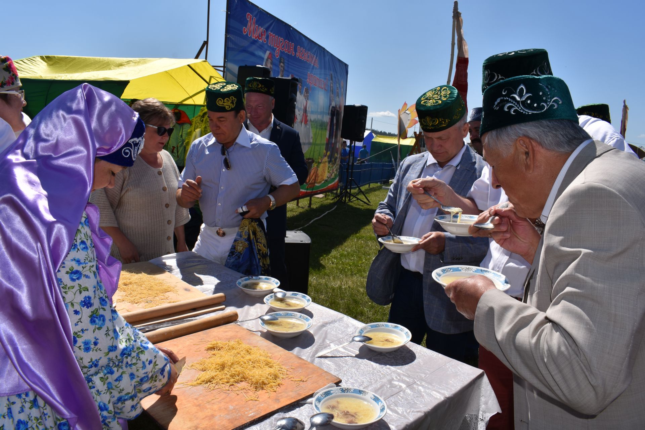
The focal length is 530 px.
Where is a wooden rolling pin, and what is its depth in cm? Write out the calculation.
Position in the image: (173, 308)
Edge pixels: (124, 318), (225, 296)
Size in pixels = √((225 − 124)² + (318 − 296)²) = 103 px
Actual size ≈ 34.3 cm
Depth = focal length × actual size ÷ size in pixels = 530 × 34.3 ÷ 103 = 176.5 cm
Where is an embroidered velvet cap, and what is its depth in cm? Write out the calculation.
Position in the image: (525, 102)
Edge pixels: (483, 108), (569, 96)
Size in pixels = √((569 − 483)² + (108 − 96)²) = 87 px
Actual size ≈ 19.9 cm
Depth = focal length × actual size ÷ size in pixels = 530 × 19.9 ÷ 87 = 121.2 cm
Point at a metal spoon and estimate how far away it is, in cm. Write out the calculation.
Position in the image: (347, 343)
Edge pixels: (316, 356), (368, 336)
Size in pixels = √((368 − 316)² + (356 − 336)²) = 56 px
Actual size ≈ 16.6 cm
Depth = focal length × actual size ÷ size in pixels = 530 × 16.6 ÷ 56 = 157.1 cm
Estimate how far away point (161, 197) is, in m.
2.520
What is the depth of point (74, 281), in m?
1.149
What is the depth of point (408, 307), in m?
2.291
